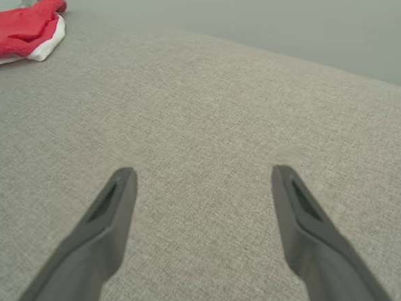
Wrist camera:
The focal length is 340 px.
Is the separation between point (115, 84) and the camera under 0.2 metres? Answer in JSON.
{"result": false}
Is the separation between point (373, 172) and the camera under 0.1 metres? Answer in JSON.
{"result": false}
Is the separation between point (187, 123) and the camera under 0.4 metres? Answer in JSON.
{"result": true}
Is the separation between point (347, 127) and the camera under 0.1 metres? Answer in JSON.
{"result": false}
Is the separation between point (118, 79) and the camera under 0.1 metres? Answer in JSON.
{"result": false}
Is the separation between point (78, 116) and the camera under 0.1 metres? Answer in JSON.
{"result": false}
